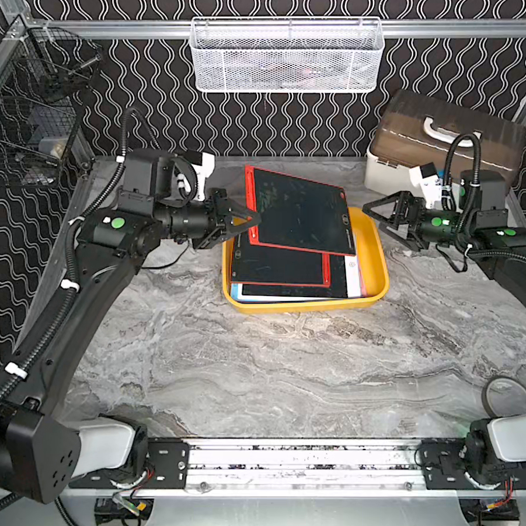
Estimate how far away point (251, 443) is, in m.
0.790
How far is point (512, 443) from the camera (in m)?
0.613
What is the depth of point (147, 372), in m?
0.865
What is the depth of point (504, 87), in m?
1.089
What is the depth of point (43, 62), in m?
0.996
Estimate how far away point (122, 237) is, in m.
0.514
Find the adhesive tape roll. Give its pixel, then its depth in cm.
(502, 395), 83.4 cm
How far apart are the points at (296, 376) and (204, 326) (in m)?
0.218
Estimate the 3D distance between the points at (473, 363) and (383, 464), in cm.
27.1
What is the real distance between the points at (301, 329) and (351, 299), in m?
0.123
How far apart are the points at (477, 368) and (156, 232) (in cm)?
69.7
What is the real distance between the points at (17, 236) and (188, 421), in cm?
53.3
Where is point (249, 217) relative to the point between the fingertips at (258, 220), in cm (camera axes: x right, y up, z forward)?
-1.5, 0.5, -0.4
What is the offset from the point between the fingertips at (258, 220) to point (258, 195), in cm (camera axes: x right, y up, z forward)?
-0.1, 4.0, 2.7
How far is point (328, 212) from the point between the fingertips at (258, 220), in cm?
16.3
